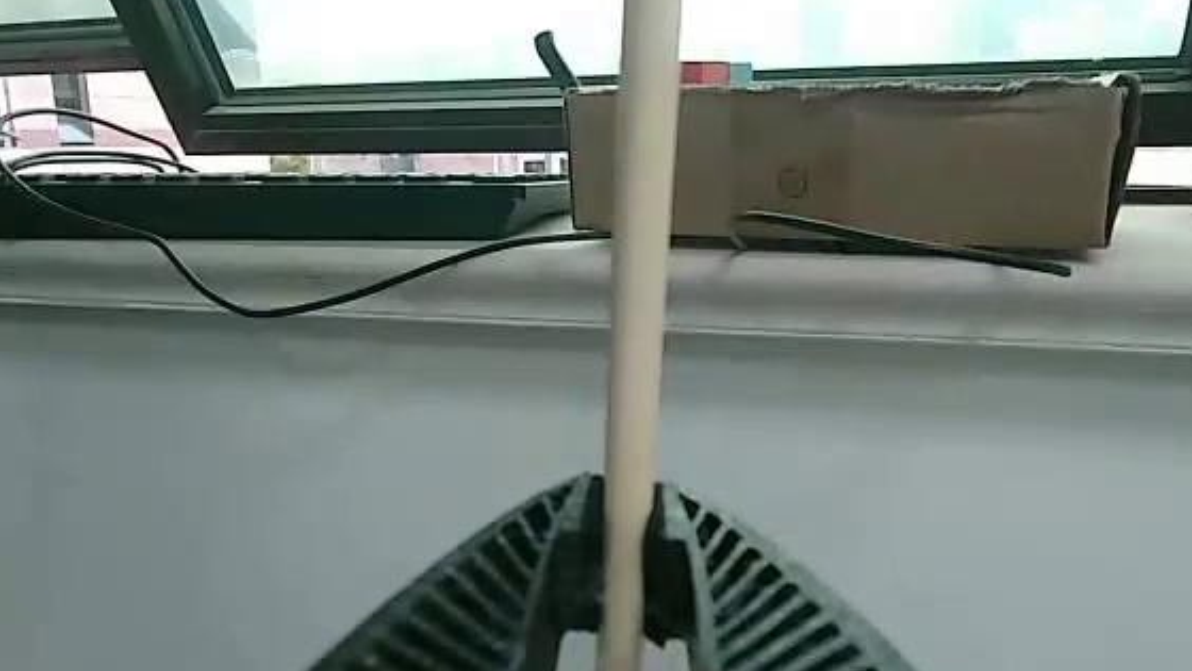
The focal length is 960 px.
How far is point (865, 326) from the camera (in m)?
0.33
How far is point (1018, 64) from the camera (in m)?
0.70
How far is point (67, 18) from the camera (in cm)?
94.7
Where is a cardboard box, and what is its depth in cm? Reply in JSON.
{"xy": [854, 169], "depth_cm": 31.9}
